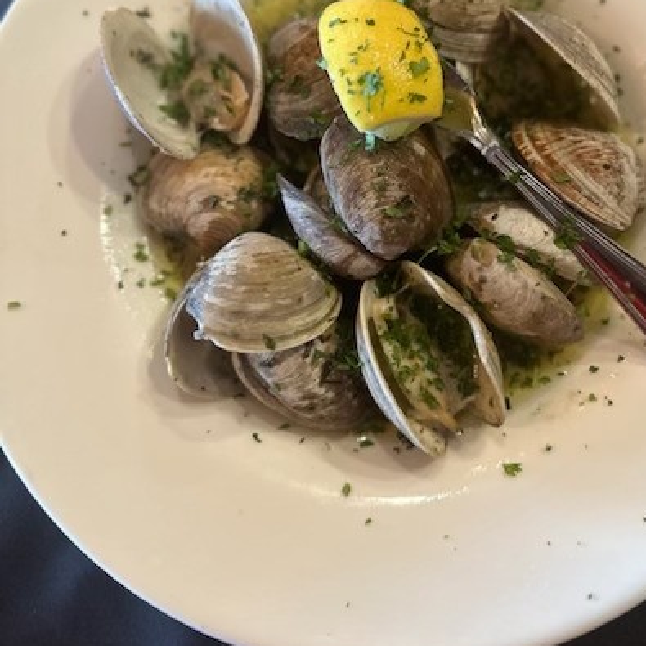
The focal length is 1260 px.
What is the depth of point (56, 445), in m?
0.401
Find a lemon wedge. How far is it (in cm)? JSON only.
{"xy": [381, 66], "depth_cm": 39.6}
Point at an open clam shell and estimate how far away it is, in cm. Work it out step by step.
Location: (427, 357)
Edge pixels: (388, 280), (458, 429)
Size in pixels = sqrt((458 - 388)^2 + (429 - 280)^2) = 165 px
True size: about 5.4 cm
Distance = focal length * true size / size in pixels = 1260 * 5.4 / 165 = 41.2 cm
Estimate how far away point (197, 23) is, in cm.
45.9
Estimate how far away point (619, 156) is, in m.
0.423
